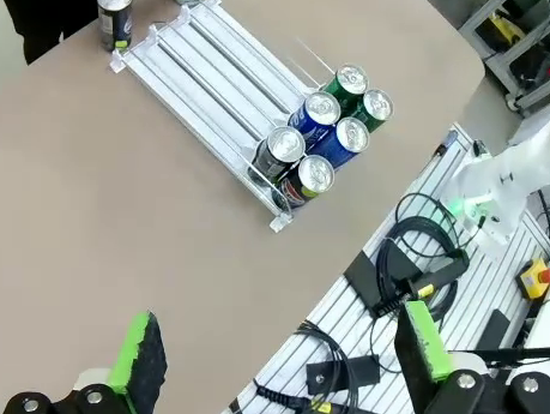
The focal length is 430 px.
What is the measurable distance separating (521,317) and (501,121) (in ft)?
5.152

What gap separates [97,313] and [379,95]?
510 mm

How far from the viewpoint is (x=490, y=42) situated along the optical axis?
7.028 ft

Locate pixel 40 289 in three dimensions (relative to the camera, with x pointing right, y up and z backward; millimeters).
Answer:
(-324, -117, -535)

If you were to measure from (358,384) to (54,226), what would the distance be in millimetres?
610

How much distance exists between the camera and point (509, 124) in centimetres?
220.9

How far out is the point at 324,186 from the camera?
0.570 metres

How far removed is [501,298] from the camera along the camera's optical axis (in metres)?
0.965

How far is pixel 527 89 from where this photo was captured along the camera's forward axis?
2.169m

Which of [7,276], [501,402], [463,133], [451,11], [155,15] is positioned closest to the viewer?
[501,402]

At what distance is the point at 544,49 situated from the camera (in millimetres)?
2232

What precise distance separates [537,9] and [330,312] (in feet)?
7.820

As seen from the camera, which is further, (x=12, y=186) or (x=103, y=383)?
(x=12, y=186)

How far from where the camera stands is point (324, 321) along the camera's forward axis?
80.9 centimetres

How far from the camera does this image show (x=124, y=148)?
62.2cm

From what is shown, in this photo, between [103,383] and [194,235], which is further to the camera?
[194,235]

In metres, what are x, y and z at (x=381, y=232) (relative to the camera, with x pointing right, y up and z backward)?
(0.222, -0.053, -0.888)
